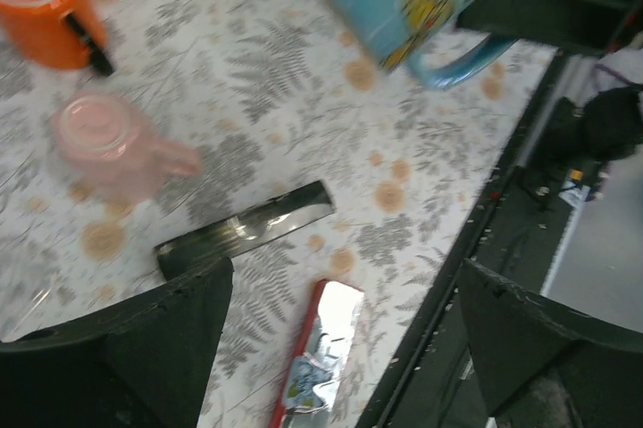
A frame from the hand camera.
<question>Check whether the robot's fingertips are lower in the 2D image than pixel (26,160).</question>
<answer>Yes.</answer>
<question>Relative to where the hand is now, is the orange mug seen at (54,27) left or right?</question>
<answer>Relative to the end effector, the orange mug seen at (54,27) falls on the left.</answer>
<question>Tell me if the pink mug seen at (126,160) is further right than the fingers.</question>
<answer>no</answer>
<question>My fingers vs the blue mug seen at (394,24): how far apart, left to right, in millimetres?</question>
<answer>The arm's lateral step to align the jaws with the blue mug seen at (394,24) is 20 millimetres right.</answer>
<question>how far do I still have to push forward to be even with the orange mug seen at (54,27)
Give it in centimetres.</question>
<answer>Counting only the direction the gripper points, the orange mug seen at (54,27) is ahead of the jaw tips by 27.5 centimetres.</answer>
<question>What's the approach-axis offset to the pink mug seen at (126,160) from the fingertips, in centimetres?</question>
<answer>Only counting the approach direction, the pink mug seen at (126,160) is forward of the fingertip plane by 15.8 centimetres.</answer>
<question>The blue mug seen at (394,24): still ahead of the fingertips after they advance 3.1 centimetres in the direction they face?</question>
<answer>yes</answer>
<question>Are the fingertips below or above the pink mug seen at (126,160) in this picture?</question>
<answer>The fingertips appear below the pink mug seen at (126,160) in the picture.</answer>
